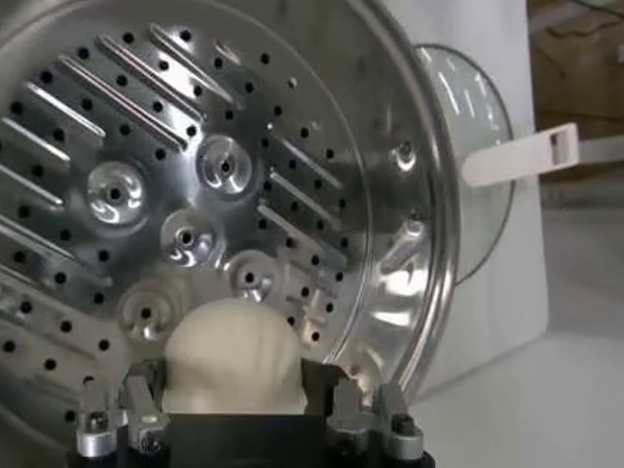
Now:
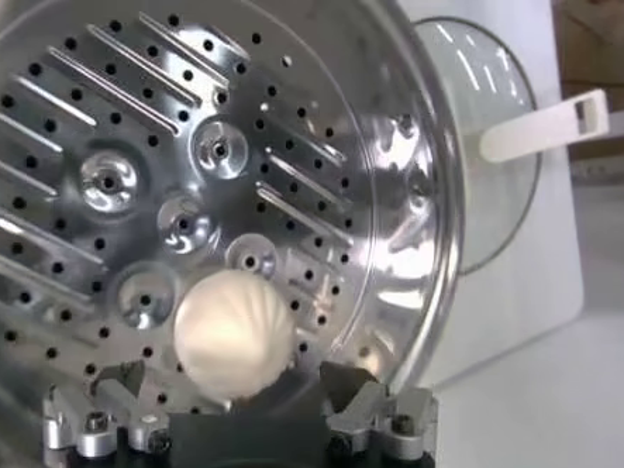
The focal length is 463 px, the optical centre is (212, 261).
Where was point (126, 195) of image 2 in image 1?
[131, 207]
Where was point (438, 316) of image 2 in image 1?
[431, 337]
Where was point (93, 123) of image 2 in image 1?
[102, 134]
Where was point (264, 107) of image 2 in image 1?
[269, 126]
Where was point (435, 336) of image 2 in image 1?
[428, 357]
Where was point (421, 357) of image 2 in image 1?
[414, 376]
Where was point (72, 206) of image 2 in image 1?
[77, 217]
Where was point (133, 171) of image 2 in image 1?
[139, 183]
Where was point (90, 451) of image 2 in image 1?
moved
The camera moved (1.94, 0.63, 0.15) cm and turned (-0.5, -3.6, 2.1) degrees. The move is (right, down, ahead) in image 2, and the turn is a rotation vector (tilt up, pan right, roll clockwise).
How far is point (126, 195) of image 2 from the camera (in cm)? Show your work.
In image 1: (131, 207)
Lens distortion: small
Without the rotation = (131, 207) rotated by (0.5, 3.6, -2.1) degrees = (159, 206)
Shift in x = 159 - 126 = 33 px
Pixels from centre = 159 - 212 = -53 px
Depth = (focal length * move right - pixels from centre * move ahead) / shift = (463 * 1.94 - (-53) * 0.15) / 33 = (898.22 - (-7.95)) / 33 = 906.17 / 33 = 27.5 cm
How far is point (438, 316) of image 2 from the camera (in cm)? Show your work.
In image 1: (431, 337)
Lens distortion: small
Without the rotation = (431, 337) rotated by (0.5, 3.6, -2.1) degrees = (470, 326)
Shift in x = 470 - 438 = 32 px
Pixels from centre = 470 - 212 = 258 px
Depth = (focal length * move right - pixels from centre * move ahead) / shift = (463 * 1.94 - 258 * 0.15) / 32 = (898.22 - 38.7) / 32 = 859.52 / 32 = 26.9 cm
